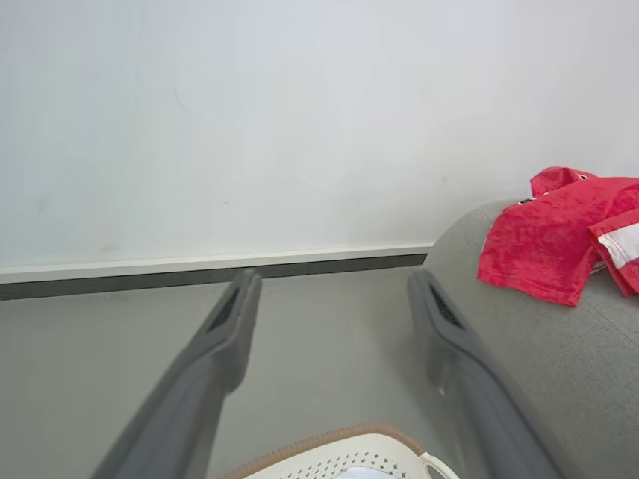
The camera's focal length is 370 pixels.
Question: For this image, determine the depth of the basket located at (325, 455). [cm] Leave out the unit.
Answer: 42.0

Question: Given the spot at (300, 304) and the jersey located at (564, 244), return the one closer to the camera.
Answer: jersey located at (564, 244)

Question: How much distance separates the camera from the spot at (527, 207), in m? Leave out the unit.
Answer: 0.478

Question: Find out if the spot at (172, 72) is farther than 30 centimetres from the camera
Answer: yes

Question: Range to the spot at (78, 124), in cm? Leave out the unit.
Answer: 52.6

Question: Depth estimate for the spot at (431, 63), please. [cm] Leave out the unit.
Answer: 65.3

